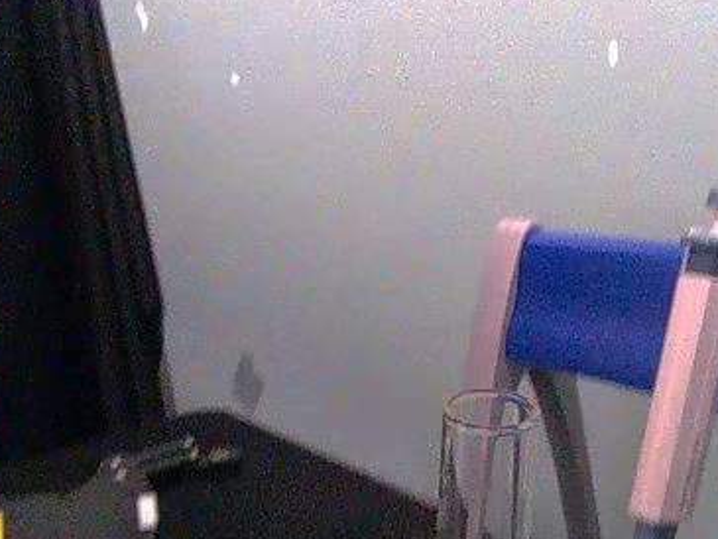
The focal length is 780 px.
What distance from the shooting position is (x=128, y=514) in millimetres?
400

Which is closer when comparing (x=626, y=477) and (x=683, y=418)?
(x=683, y=418)

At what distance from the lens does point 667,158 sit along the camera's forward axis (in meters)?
0.45

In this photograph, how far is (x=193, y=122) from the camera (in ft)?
2.89

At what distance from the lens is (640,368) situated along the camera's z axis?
339 mm

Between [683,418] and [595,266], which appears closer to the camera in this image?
[683,418]

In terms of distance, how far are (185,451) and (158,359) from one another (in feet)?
2.10

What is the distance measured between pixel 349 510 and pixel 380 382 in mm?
118

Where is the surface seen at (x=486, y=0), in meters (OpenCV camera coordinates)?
(0.087, -0.181, 0.532)

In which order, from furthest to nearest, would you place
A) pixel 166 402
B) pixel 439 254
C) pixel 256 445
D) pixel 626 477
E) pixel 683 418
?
pixel 166 402 > pixel 256 445 > pixel 439 254 > pixel 626 477 > pixel 683 418

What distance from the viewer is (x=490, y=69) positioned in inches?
21.23

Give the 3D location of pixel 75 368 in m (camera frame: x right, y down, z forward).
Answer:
(-0.366, 0.131, 1.039)

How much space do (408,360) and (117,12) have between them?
22.96 inches

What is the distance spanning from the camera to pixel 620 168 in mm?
471

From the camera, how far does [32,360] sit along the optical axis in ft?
3.28

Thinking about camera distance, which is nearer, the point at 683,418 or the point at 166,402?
the point at 683,418

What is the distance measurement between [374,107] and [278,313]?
10.64 inches

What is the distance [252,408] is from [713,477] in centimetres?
57.1

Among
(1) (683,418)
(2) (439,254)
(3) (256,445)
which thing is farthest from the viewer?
(3) (256,445)

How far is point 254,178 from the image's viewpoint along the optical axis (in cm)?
80.7

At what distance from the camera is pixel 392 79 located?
61.9 centimetres

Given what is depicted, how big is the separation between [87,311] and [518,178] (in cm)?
66.7

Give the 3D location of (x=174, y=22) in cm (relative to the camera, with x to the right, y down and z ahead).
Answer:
(-19.4, -26.1, 87.2)
